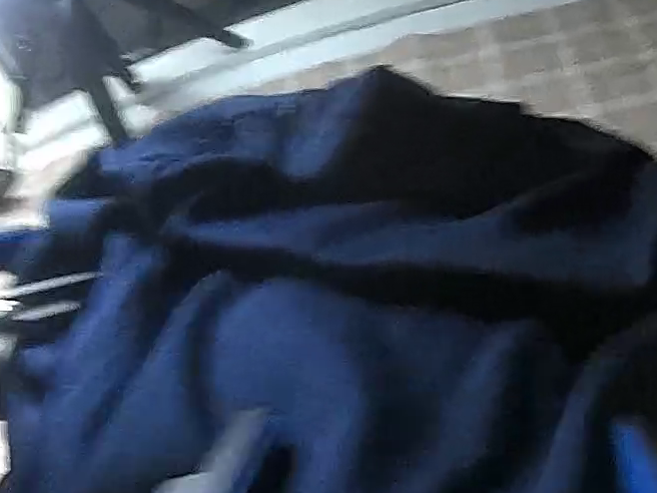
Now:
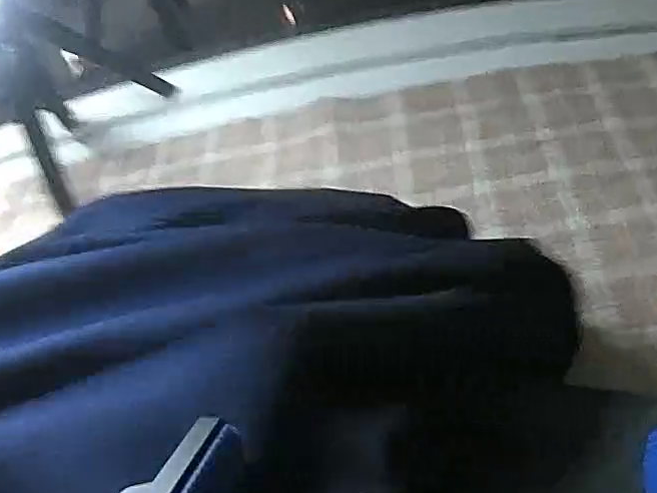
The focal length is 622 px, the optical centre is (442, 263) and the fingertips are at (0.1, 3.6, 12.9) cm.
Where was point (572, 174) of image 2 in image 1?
out of view
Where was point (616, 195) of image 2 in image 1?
out of view
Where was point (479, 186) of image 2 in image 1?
[585, 109]
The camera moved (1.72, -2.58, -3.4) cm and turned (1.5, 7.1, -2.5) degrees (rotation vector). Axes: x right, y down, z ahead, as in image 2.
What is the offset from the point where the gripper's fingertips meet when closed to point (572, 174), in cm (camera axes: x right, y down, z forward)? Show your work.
Same point in image 1: out of view, so can't triangulate
Depth ≈ 36.3 cm
Right of the camera ≈ 7.8 cm
Down from the camera ≈ -5.3 cm
Offset = (right, down, depth) - fingertips = (7.8, -5.3, 36.3) - (0.1, 3.6, 12.9) = (7.7, -8.9, 23.4) cm
Between the fingers? no
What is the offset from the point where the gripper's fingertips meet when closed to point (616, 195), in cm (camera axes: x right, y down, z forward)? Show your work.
Same point in image 1: out of view, so can't triangulate
Depth ≈ 34.8 cm
Right of the camera ≈ 10.0 cm
Down from the camera ≈ -3.9 cm
Offset = (right, down, depth) - fingertips = (10.0, -3.9, 34.8) - (0.1, 3.6, 12.9) = (9.9, -7.5, 21.9) cm
Between the fingers? no
